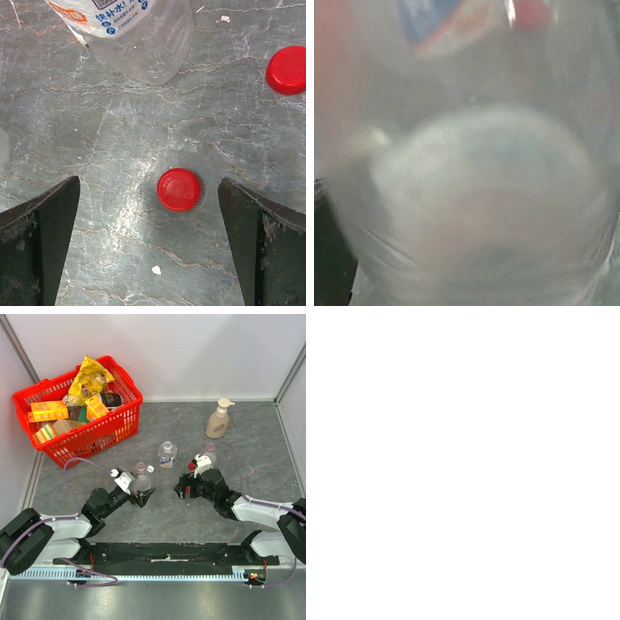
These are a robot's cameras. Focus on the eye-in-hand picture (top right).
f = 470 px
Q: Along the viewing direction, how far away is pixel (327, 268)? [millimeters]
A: Pixel (327, 268) sits about 118 mm away.
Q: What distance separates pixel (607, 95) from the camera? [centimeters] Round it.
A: It's 22 cm away.
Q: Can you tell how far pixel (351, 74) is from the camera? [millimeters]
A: Approximately 231 mm.
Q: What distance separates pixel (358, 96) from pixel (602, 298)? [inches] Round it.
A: My estimate is 6 in.
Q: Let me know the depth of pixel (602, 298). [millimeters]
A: Around 244 mm.
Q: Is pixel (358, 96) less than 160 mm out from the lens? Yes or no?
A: no
